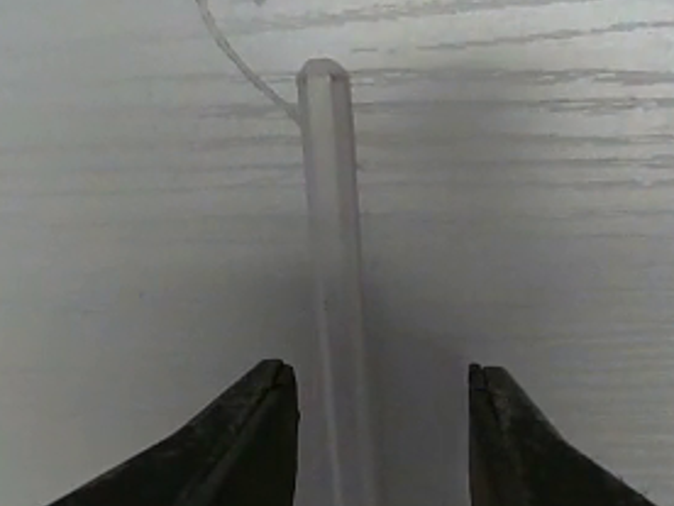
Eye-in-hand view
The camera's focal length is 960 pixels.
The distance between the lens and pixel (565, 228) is 0.160 m.
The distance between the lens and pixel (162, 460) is 0.102 m.
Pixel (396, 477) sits 0.170 m from the camera.
